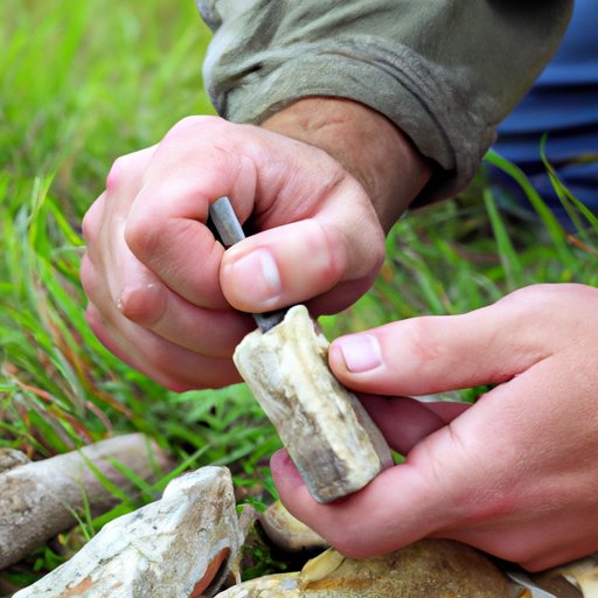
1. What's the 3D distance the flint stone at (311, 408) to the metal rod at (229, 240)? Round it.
7 cm
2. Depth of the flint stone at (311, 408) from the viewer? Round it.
42 cm
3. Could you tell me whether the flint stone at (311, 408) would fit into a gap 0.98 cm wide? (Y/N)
N
